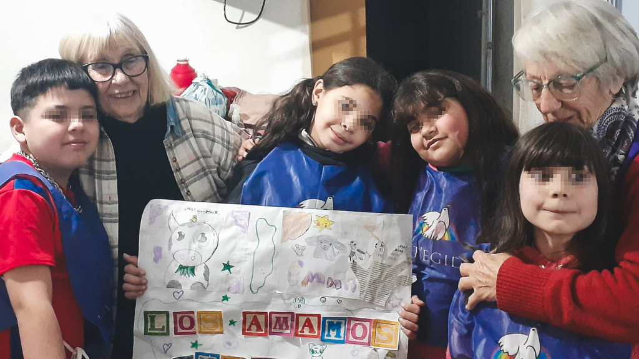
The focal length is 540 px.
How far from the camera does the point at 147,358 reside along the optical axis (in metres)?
1.06

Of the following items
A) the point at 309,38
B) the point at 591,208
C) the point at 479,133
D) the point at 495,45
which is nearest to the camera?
the point at 591,208

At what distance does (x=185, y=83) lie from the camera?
216 cm

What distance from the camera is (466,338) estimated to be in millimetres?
946

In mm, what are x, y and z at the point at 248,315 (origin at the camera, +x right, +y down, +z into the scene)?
(-138, 266, 1049)

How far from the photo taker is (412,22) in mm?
2625

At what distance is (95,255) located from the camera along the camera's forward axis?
40.8 inches

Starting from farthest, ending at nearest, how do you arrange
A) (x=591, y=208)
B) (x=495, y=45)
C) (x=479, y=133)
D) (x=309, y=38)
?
(x=309, y=38) > (x=495, y=45) > (x=479, y=133) > (x=591, y=208)

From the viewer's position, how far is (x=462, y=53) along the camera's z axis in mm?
2271

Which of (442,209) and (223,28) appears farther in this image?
(223,28)

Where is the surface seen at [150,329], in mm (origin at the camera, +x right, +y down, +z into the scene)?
(-334, 295, 1059)

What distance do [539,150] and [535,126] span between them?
102mm

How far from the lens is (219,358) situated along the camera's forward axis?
1.05 meters

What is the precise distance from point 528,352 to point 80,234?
0.82 meters

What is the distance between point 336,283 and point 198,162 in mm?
425

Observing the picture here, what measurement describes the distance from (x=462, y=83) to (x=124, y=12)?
191 centimetres

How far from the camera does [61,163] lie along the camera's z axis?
1023 millimetres

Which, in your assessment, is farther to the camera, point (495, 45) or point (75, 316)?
point (495, 45)

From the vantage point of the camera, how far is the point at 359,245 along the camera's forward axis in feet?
3.41

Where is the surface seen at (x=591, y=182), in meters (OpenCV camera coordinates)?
(0.43, 0.00, 0.85)

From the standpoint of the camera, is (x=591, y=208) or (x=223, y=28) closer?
(x=591, y=208)

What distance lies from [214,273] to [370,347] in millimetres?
336

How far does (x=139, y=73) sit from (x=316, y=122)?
0.39 metres
